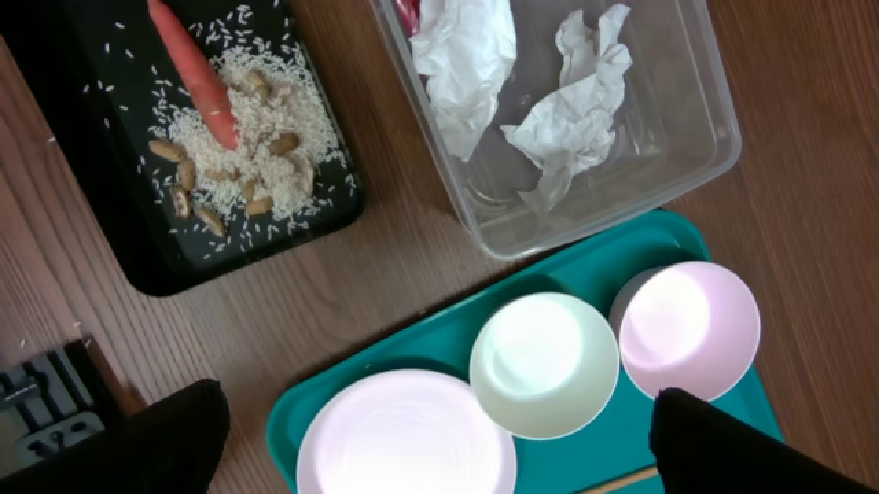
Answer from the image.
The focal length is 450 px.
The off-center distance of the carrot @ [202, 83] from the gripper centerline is 172 mm to the left.
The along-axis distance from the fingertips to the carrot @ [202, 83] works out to 269 mm.
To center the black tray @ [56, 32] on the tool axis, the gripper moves 285 mm to the left and 72 mm up.
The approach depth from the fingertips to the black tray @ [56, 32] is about 294 mm.
